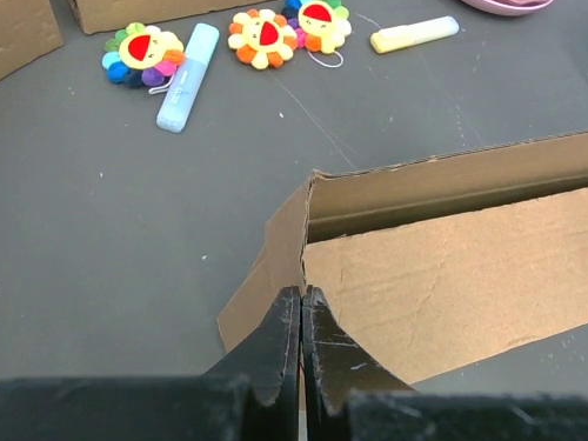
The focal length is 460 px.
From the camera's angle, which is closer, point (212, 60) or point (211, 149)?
point (211, 149)

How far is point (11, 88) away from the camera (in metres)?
0.383

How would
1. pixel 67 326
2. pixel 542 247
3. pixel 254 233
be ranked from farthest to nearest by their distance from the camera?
pixel 254 233
pixel 67 326
pixel 542 247

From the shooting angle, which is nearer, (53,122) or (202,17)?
(53,122)

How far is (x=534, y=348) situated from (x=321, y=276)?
308mm

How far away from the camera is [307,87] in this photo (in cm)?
45.8

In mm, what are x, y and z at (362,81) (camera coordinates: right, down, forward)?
(71, -143, 478)

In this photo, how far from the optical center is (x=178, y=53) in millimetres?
413

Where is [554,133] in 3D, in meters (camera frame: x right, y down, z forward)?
(0.293, -0.098, 0.514)

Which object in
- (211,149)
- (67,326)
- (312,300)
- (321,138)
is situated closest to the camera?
(312,300)

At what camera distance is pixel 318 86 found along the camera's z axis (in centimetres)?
46.1

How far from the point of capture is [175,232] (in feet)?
1.187

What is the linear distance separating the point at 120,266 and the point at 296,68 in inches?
10.19

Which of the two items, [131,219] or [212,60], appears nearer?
[131,219]

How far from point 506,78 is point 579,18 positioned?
0.655 feet

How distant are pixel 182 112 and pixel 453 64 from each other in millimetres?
314

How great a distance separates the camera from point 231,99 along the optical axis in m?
0.429

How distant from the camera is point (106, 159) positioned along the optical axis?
375 mm

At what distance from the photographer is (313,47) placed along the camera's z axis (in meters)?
0.475

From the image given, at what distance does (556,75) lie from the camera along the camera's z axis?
55.9cm

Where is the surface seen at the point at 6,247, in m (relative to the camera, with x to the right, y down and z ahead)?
(-0.205, 0.019, 0.327)

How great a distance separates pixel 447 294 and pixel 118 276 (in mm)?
245

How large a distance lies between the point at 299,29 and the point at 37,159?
0.900ft
